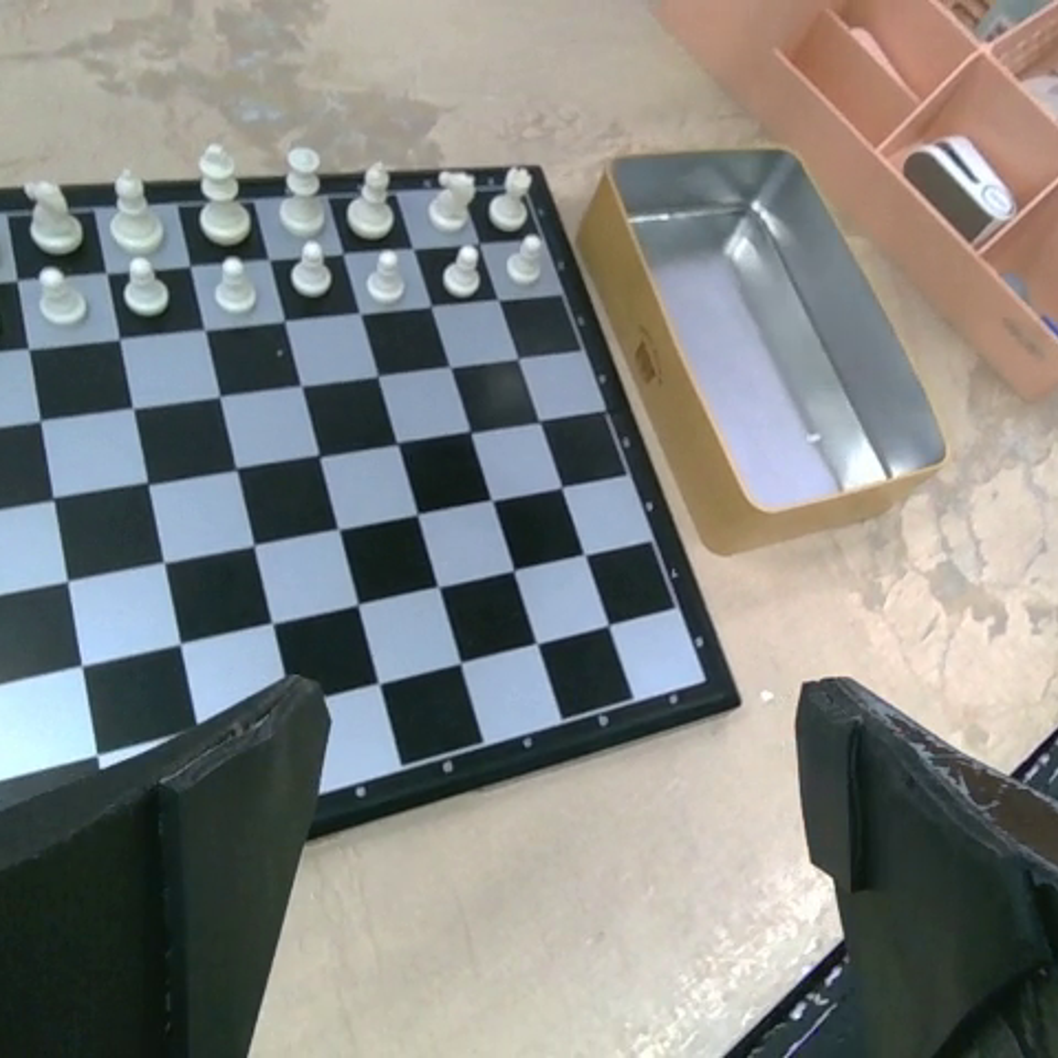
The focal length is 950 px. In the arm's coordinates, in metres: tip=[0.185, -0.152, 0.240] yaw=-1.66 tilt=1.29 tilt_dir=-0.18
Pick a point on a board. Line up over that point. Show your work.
Board: at (311, 530)
Spot straight below the gripper: (409, 863)
Gap right in the picture ≈ -0.051 m
Gap up in the picture ≈ 0.118 m
Picture right, in the arm's axes = (cos(yaw), sin(yaw)) = (cos(-1.66), sin(-1.66)) = (-0.089, -0.996)
Picture up, in the arm's axes = (-sin(yaw), cos(yaw)) = (0.996, -0.089)
Move = gap right × picture right + gap up × picture up = -0.051 × (-0.089, -0.996) + 0.118 × (0.996, -0.089) = (0.122, 0.040) m
Target = tip + move = (0.185, -0.152) + (0.122, 0.040) = (0.307, -0.112) m
Length of the move = √(0.122² + 0.040²) = 0.128 m
Already lined up (within 0.02 m)? 0.128 ≥ 0.02, so no
